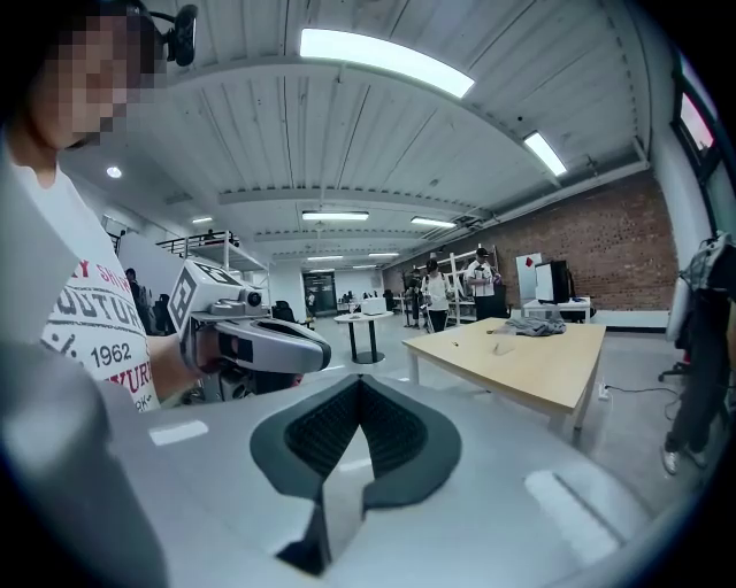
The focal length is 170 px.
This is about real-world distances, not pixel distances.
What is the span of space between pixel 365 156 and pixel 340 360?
331.2cm

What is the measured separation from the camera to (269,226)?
151.43 inches

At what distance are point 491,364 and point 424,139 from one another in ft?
8.255

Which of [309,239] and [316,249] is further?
[316,249]

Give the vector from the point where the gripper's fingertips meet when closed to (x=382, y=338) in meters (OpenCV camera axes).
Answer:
(0.433, 1.078, 4.116)

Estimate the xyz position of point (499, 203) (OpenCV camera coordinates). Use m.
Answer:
(3.276, -2.171, 3.349)

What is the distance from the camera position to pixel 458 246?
5.121 metres

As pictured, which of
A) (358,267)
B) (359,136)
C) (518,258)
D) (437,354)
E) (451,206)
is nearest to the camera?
(437,354)

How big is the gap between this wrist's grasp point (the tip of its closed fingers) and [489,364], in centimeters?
82.4

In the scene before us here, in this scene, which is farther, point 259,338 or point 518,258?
point 518,258

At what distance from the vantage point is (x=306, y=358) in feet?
0.434

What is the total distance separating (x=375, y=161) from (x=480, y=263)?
2.201 m

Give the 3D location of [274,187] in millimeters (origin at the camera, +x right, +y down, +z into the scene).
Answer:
(-1478, -1713, 2396)

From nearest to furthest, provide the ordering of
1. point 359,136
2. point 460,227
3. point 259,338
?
point 259,338 → point 359,136 → point 460,227

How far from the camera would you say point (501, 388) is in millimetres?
486

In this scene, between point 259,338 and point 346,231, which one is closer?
point 259,338

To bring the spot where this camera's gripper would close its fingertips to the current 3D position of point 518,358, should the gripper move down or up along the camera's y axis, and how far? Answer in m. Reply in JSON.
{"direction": "down", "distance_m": 0.251}

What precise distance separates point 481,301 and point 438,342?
2013 mm

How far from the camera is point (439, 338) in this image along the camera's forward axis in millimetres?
1160

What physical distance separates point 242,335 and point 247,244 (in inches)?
191.90

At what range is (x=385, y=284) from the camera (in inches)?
252.99

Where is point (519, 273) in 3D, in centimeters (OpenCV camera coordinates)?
(319.6, -39.2, 291.3)

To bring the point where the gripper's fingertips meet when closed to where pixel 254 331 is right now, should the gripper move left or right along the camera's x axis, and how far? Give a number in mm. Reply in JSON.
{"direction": "left", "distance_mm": 88}

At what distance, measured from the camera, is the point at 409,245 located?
18.958ft

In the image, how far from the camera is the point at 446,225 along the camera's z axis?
148.94 inches

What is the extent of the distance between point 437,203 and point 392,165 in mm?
1596

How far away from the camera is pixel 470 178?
2.518m
